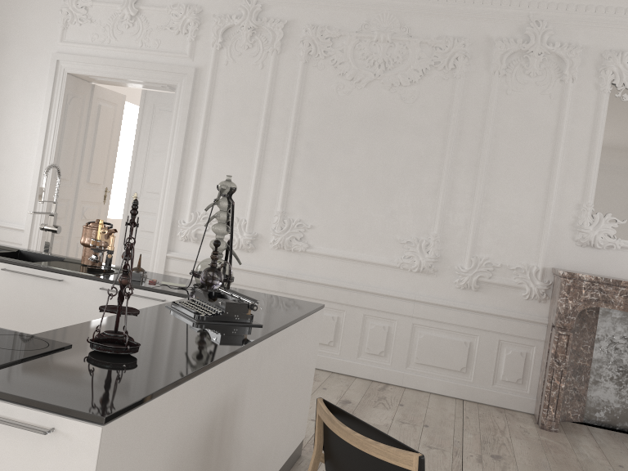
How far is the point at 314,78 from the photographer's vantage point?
661 cm

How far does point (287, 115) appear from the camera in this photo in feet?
21.9

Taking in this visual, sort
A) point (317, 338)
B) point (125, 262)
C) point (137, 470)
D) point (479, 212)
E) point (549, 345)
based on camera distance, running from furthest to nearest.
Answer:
point (479, 212) → point (549, 345) → point (317, 338) → point (125, 262) → point (137, 470)

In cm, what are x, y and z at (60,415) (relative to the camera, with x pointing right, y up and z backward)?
(-59, -42, -167)

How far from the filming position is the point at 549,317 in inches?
242

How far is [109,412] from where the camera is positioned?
169cm

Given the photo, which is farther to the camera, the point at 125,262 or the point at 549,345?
the point at 549,345

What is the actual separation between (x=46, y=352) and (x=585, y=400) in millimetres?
5253

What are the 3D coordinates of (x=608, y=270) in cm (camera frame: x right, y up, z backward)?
(243, -28, -612)

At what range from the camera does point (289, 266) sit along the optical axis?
667cm

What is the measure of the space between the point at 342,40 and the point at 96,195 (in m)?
3.40

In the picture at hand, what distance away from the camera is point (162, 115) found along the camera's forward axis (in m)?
7.50

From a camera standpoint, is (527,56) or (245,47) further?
(245,47)

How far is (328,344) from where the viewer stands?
658 cm

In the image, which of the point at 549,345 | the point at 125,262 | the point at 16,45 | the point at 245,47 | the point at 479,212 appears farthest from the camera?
the point at 16,45

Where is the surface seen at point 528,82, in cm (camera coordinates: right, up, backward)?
(184, 132, -623)

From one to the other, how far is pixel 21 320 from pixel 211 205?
1.24m

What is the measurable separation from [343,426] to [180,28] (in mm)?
5366

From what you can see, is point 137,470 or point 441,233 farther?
point 441,233

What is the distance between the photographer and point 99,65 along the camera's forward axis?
7020mm

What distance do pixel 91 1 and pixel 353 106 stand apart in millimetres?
2874

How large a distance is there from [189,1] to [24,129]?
7.05 ft

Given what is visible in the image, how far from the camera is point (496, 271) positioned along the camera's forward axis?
20.7 ft
